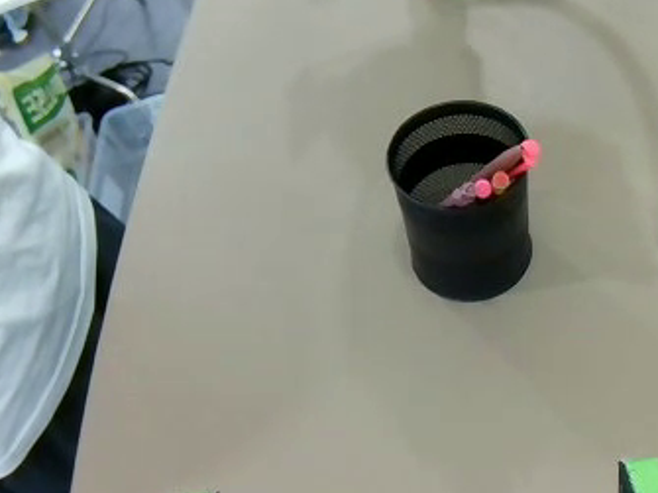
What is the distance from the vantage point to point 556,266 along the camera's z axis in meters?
0.45

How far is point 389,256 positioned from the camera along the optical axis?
1.605 ft

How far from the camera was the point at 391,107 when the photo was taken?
572 mm

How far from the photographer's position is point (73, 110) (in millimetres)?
1955

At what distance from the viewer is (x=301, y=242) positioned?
0.52m

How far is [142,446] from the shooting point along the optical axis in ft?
1.49

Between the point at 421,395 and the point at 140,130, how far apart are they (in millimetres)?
1625

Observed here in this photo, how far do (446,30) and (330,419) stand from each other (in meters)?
0.36

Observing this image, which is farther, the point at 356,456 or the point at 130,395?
the point at 130,395

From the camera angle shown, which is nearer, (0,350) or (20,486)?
(0,350)

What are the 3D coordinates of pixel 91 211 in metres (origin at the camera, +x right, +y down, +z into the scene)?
(-0.260, -0.041, 0.750)

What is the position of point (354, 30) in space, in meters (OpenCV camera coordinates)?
(0.021, -0.201, 0.641)

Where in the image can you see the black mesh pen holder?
(464, 203)

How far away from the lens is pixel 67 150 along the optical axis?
192.2 centimetres

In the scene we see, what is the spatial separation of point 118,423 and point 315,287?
0.17 metres

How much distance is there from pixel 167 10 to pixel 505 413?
8.162ft

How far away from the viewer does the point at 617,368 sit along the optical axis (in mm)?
401

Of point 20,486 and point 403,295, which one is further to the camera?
point 20,486
